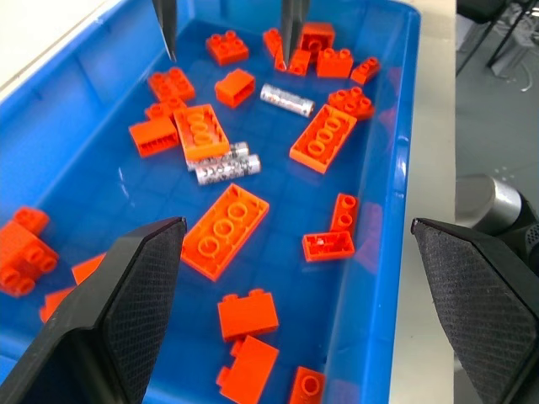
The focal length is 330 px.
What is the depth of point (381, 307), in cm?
14.1
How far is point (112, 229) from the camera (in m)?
0.206
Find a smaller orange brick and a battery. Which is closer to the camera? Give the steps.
Smaller orange brick: at (307, 390), depth ~ 16.0 cm
Battery: at (272, 94), depth ~ 27.2 cm
Comparison: 16.0 < 27.2
Answer: smaller orange brick
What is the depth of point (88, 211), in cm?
21.1
